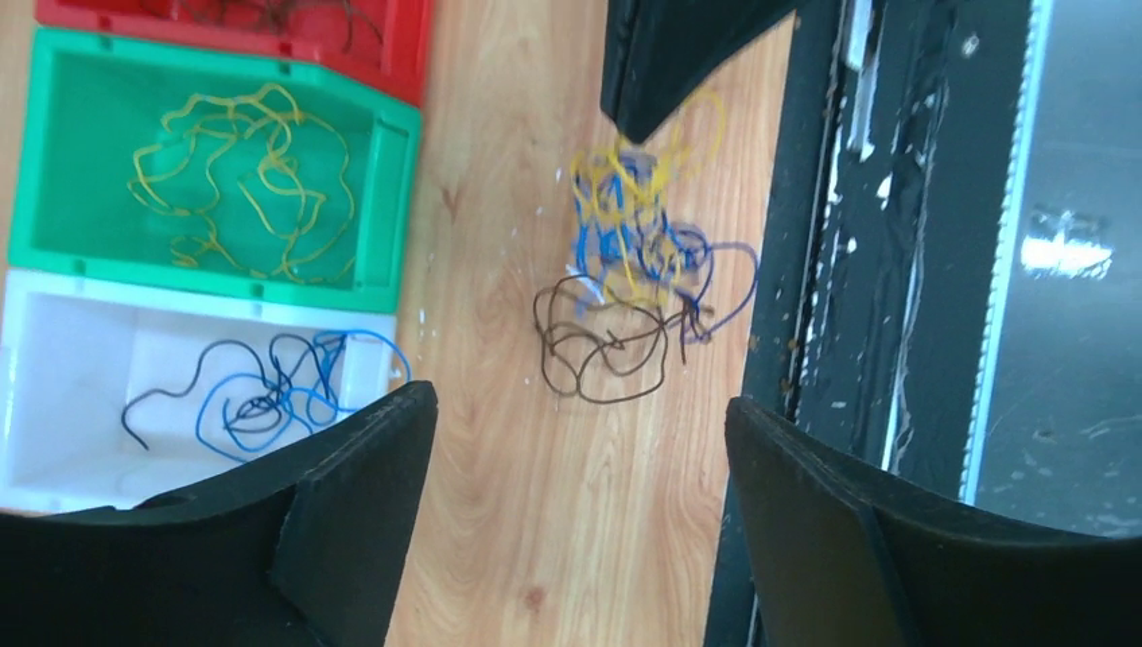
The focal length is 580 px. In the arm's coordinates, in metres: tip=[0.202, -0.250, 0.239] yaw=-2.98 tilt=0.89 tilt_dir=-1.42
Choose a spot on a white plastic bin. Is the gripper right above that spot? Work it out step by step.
White plastic bin: at (105, 340)
Spot straight below the gripper: (579, 362)
Error right in the image ≈ -0.280 m
Error up in the image ≈ 0.008 m
Image right, in the arm's axes = (cos(yaw), sin(yaw)) = (cos(-2.98), sin(-2.98)) = (-0.987, -0.161)
Image up, in the arm's axes = (-sin(yaw), cos(yaw)) = (0.161, -0.987)
Move = error right · image right + error up · image up = -0.280 · (-0.987, -0.161) + 0.008 · (0.161, -0.987) = (0.278, 0.037) m
New position = tip + move = (0.202, -0.250) + (0.278, 0.037) = (0.480, -0.213) m
Distance to move = √(0.278² + 0.037²) = 0.280 m
Lined up (within 0.02 m)? 0.280 ≥ 0.02, so no
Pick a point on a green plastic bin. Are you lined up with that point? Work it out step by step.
Green plastic bin: at (112, 81)
Spot straight below the gripper: (579, 362)
Error right in the image ≈ -0.255 m
Error up in the image ≈ 0.149 m
Image right, in the arm's axes = (cos(yaw), sin(yaw)) = (cos(-2.98), sin(-2.98)) = (-0.987, -0.161)
Image up, in the arm's axes = (-sin(yaw), cos(yaw)) = (0.161, -0.987)
Move = error right · image right + error up · image up = -0.255 · (-0.987, -0.161) + 0.149 · (0.161, -0.987) = (0.276, -0.106) m
New position = tip + move = (0.202, -0.250) + (0.276, -0.106) = (0.478, -0.356) m
Distance to move = √(0.276² + (-0.106)²) = 0.296 m
Lined up (within 0.02 m)? 0.296 ≥ 0.02, so no
